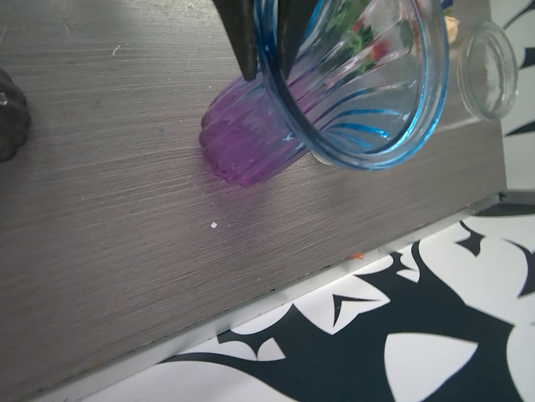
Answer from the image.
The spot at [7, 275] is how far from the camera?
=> 21.8cm
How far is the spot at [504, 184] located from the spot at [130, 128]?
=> 80.4cm
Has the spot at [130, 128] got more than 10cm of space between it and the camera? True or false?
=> true
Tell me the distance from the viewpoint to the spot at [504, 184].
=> 56.1cm
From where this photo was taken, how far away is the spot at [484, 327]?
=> 25.4cm
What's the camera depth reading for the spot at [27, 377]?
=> 22.8cm
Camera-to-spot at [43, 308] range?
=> 23.0cm
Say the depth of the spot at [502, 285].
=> 31.3cm
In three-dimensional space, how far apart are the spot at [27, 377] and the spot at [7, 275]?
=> 9.9cm
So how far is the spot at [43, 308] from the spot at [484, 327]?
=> 47.4cm
